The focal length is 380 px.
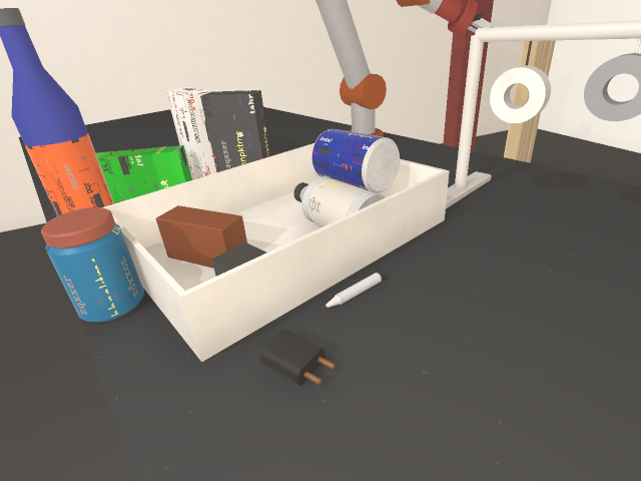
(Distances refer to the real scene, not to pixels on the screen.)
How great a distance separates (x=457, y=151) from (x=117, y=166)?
65.9 cm

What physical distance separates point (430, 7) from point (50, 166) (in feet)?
3.085

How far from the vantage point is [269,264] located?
0.364 m

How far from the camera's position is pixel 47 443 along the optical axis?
44.55 inches

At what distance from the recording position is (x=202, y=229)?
45.3cm

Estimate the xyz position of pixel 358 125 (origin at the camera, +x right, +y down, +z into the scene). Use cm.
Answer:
(8.4, -25.5, 85.2)

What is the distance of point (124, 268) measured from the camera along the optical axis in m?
0.401

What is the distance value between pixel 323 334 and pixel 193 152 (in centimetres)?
45.3

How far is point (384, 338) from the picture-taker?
360 mm

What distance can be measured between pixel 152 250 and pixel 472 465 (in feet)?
1.499

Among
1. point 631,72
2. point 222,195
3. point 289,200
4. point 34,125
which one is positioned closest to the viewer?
point 631,72

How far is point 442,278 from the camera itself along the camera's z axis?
43.4 cm

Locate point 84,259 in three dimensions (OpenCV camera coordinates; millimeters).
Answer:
(-226, 18, 367)

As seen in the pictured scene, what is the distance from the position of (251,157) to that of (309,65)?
2341 millimetres

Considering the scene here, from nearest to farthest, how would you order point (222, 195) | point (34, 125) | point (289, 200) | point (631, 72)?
point (631, 72) < point (34, 125) < point (222, 195) < point (289, 200)

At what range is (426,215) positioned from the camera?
518 millimetres

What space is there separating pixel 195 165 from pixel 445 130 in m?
2.354

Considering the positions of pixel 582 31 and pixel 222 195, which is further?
pixel 222 195

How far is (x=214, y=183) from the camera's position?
577 mm

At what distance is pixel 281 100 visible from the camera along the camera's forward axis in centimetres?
274.4

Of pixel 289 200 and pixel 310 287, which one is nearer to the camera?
pixel 310 287

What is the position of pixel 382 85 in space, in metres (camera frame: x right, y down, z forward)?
(0.131, -0.330, 0.816)
